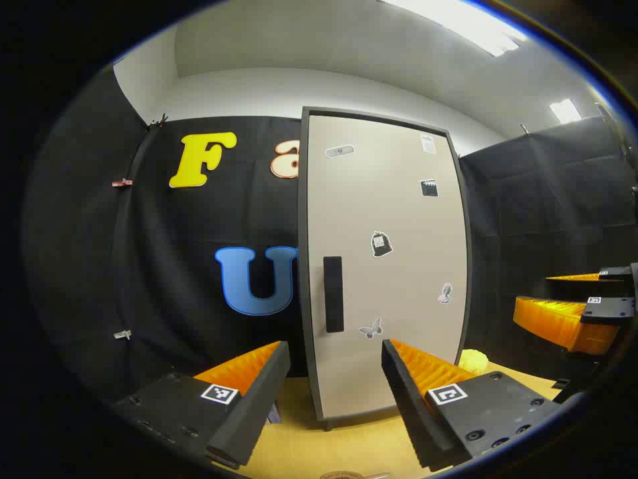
<question>When you look at this picture and think about how far things are from the camera, which would you say is nearer, the point at (231, 297) or the point at (261, 123)?</question>
<answer>The point at (231, 297).</answer>
<question>I want to know how far the point at (436, 374) is from the point at (252, 308). A rough figure will do.</question>
<answer>Approx. 76 centimeters.</answer>
<question>Depth estimate for the point at (252, 308), please. A rough figure will do.</question>
<answer>Approx. 74 centimeters.</answer>
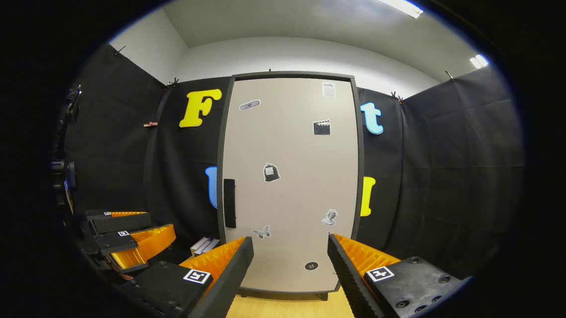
<question>When you look at this picture and think about how far things are from the camera, which would you say is nearer, the dark handle at (229, 203) or the point at (168, 122)?</question>
<answer>The dark handle at (229, 203).</answer>
<question>I want to know how far the dark handle at (229, 203) is from the cabinet door at (290, 181). A rough figure will do.</question>
<answer>Approx. 17 centimeters.</answer>
<question>Depth estimate for the cabinet door at (290, 181), please. A rough figure will do.</question>
<answer>Approx. 38 centimeters.</answer>
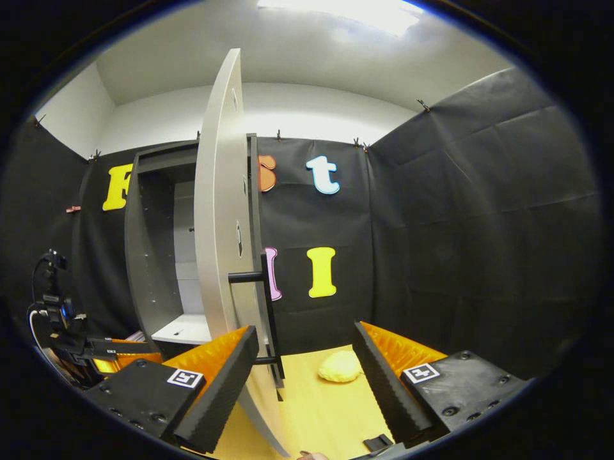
<question>When you look at this picture and think about how far things are from the camera, which would you say is nearer, the point at (397, 373) or the point at (378, 306)?</question>
<answer>The point at (397, 373).</answer>
<question>I want to know how far the point at (311, 128) is from the point at (309, 283). A rough figure will do.</question>
<answer>Approx. 107 centimeters.</answer>
<question>Depth estimate for the point at (311, 128), please. A rough figure will do.</question>
<answer>Approx. 118 centimeters.</answer>
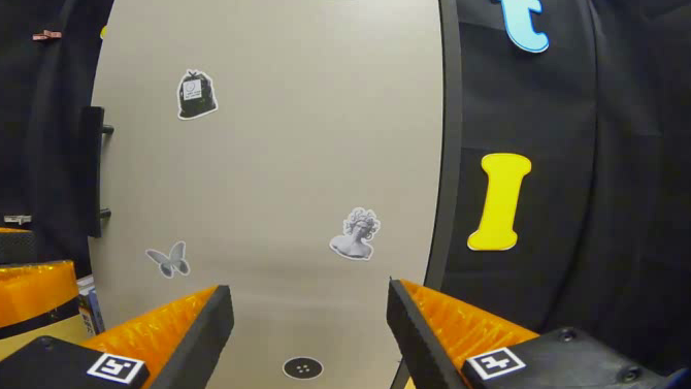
<question>When you look at this picture and think about how far things are from the camera, which would you say is nearer, the cabinet door at (281, 171) or the point at (472, 72)?</question>
<answer>The cabinet door at (281, 171).</answer>
<question>I want to know how far the point at (169, 212) is from the cabinet door at (281, 171). A rough figure will do.</question>
<answer>Approx. 13 centimeters.</answer>
<question>Depth estimate for the point at (169, 212), please. A rough figure will do.</question>
<answer>Approx. 30 centimeters.</answer>
